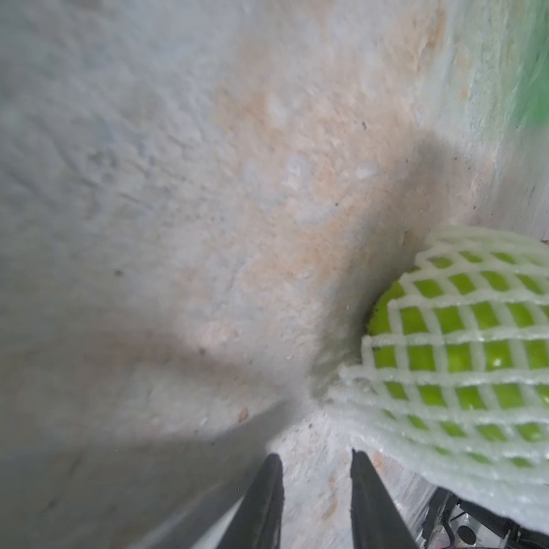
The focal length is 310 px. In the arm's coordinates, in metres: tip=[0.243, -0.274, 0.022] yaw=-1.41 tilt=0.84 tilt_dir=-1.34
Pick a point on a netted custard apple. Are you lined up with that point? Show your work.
Netted custard apple: pixel (487, 356)
Spot straight below the gripper: (299, 445)
Gap right in the picture ≈ 0.028 m
Gap up in the picture ≈ 0.037 m
Picture right, in the arm's axes = (cos(yaw), sin(yaw)) = (cos(-1.41), sin(-1.41)) = (0.160, -0.987)
Picture up, in the arm's axes = (-sin(yaw), cos(yaw)) = (0.987, 0.160)
Move = gap right * picture right + gap up * picture up = 0.028 * (0.160, -0.987) + 0.037 * (0.987, 0.160) = (0.041, -0.022) m
Goal = tip + move = (0.243, -0.274) + (0.041, -0.022) = (0.284, -0.296) m
Length of the move = sqrt(0.041^2 + (-0.022)^2) = 0.047 m
Lined up (within 0.02 m)? 0.047 >= 0.02, so no
